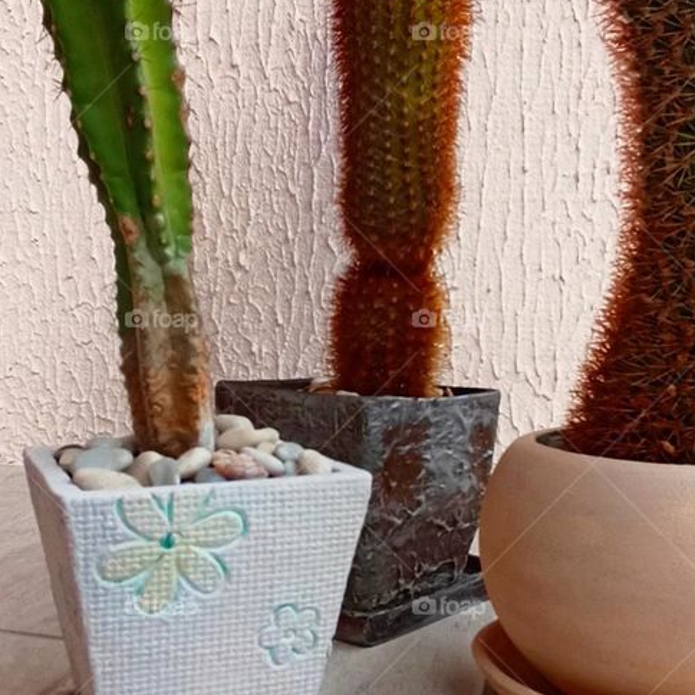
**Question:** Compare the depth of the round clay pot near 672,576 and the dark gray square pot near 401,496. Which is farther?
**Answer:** the dark gray square pot

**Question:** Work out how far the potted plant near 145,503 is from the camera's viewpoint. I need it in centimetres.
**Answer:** 40.3 centimetres

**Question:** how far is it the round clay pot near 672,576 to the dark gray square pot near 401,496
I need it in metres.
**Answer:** 0.173 metres

